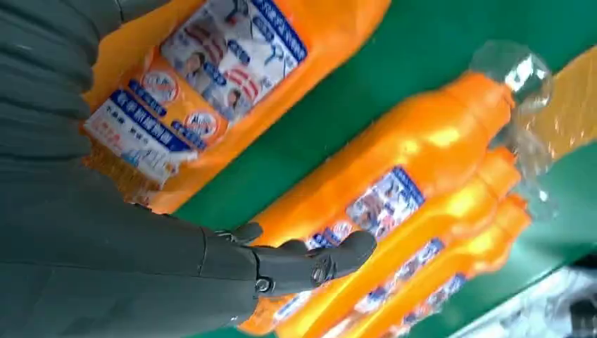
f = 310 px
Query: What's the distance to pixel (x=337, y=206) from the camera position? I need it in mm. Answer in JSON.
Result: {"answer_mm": 241}
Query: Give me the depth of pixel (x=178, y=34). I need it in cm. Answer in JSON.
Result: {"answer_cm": 15.1}
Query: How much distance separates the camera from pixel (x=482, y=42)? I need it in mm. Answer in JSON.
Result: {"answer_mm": 250}
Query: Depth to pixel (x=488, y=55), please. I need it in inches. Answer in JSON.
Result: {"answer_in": 9.9}
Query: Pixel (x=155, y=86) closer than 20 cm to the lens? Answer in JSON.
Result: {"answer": true}
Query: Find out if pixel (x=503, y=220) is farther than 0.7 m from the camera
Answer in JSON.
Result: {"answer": false}
